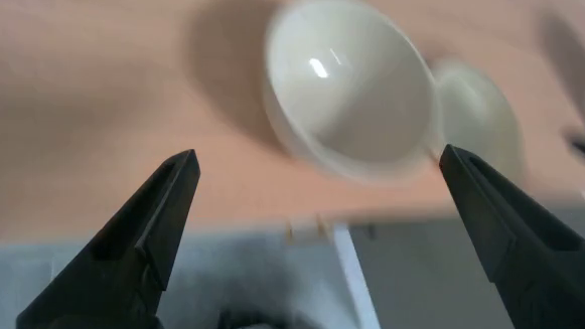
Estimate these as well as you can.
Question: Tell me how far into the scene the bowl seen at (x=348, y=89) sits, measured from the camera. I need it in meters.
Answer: ~0.278 m

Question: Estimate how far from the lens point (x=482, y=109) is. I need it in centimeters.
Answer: ~38.5 cm

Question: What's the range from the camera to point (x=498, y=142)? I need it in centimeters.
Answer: ~37.8 cm

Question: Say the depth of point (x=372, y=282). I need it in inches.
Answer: ~37.7 in

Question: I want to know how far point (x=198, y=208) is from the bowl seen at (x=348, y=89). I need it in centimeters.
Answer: ~15.8 cm

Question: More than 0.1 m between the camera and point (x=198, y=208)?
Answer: Yes

